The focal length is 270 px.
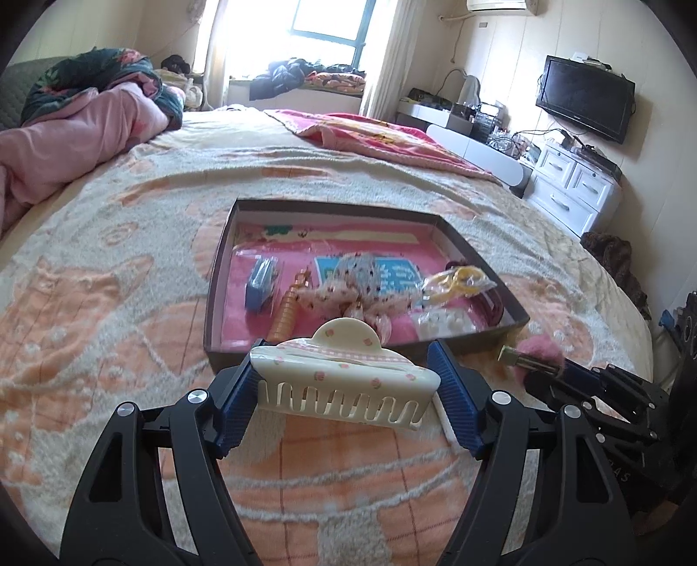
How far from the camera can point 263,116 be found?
1179mm

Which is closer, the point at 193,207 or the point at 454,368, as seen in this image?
the point at 454,368

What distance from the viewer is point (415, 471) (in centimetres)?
13.6

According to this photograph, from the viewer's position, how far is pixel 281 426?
0.496ft

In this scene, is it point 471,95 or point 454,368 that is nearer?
point 454,368

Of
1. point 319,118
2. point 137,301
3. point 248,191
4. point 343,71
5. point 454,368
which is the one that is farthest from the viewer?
point 343,71

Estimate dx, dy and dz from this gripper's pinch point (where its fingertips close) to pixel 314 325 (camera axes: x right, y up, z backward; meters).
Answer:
(-0.028, -0.006, -0.094)

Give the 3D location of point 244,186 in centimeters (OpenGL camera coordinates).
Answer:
(-18.3, 16.0, -43.0)

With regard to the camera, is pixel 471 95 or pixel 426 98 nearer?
pixel 471 95

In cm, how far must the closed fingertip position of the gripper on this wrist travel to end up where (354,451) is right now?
7.8

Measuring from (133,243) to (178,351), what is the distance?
0.204 meters

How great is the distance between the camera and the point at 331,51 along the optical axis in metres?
2.342

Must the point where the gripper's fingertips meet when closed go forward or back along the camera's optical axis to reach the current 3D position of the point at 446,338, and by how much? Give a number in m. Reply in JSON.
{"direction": "forward", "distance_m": 0.063}

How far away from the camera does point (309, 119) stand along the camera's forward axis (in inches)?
44.84

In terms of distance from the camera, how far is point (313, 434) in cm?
15.1

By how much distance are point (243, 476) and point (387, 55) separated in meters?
3.070

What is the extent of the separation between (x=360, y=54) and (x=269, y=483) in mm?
3732

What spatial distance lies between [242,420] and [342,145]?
744mm

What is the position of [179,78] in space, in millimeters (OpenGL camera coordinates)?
(-1321, 1562, -1349)

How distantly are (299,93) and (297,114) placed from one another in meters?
1.339

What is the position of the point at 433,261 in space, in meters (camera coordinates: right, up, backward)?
(0.117, 0.023, -0.354)

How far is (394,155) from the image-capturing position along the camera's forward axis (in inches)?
29.49

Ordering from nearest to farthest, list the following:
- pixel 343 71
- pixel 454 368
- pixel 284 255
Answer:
pixel 454 368, pixel 284 255, pixel 343 71

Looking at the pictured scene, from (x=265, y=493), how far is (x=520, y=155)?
222.1cm

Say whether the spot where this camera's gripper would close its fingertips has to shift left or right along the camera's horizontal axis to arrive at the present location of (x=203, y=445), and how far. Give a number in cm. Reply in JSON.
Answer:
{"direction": "left", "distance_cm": 3.7}

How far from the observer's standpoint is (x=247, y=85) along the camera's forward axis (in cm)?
199.8

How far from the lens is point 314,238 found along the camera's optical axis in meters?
0.334
